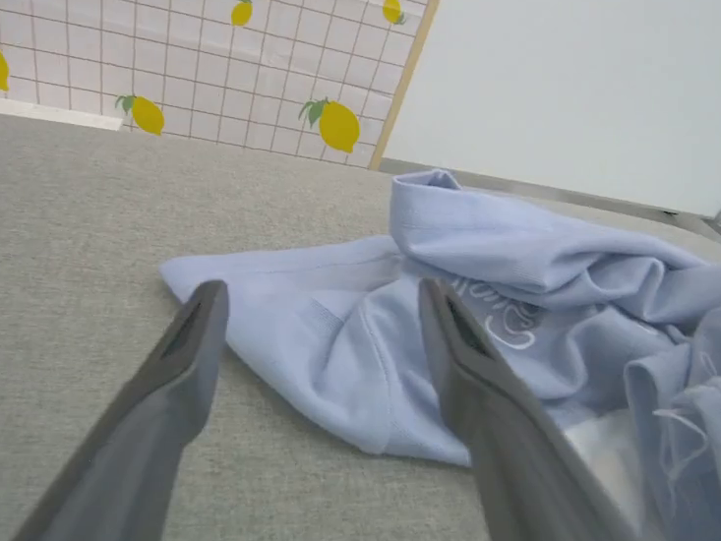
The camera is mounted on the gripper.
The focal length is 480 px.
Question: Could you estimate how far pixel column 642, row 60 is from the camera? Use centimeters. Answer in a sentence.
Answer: The distance from the camera to pixel column 642, row 60 is 114 cm.

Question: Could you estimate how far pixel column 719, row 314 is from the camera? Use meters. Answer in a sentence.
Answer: Measured from the camera, pixel column 719, row 314 is 0.20 m away.

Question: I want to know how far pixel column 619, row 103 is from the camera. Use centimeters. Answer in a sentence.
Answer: Pixel column 619, row 103 has a depth from the camera of 120 cm.

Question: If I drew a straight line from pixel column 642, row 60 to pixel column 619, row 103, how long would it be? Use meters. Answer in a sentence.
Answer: The actual distance between pixel column 642, row 60 and pixel column 619, row 103 is close to 0.10 m.

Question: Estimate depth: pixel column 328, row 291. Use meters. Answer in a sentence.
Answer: The z-distance from the camera to pixel column 328, row 291 is 0.22 m.

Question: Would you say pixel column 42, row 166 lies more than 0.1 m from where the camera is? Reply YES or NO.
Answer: YES

